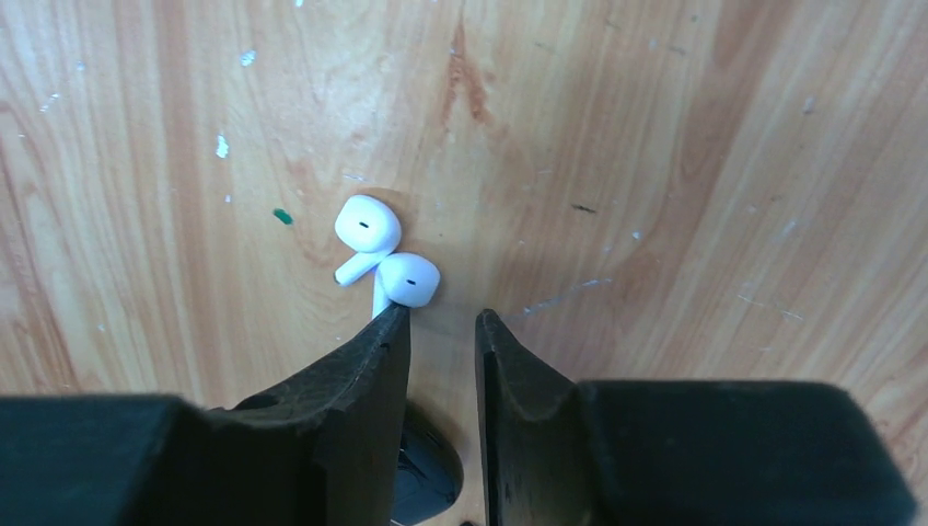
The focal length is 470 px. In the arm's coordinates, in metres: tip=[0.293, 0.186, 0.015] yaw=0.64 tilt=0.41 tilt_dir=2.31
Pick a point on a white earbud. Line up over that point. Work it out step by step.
White earbud: at (369, 232)
Going straight down, the gripper lands at: (441, 312)
Error right in the picture ~ -0.020 m
Error up in the picture ~ 0.030 m
Picture right, in the arm's axes = (cos(yaw), sin(yaw)) = (cos(0.64), sin(0.64)) = (0.802, 0.597)
Picture up, in the arm's axes = (-sin(yaw), cos(yaw)) = (-0.597, 0.802)
Move = error right * picture right + error up * picture up = -0.020 * (0.802, 0.597) + 0.030 * (-0.597, 0.802) = (-0.034, 0.012) m
Goal = tip + move = (0.293, 0.186) + (-0.034, 0.012) = (0.259, 0.198) m
Length of the move = sqrt((-0.034)**2 + 0.012**2) = 0.036 m
Lined up already (within 0.02 m)? 0.036 >= 0.02, so no
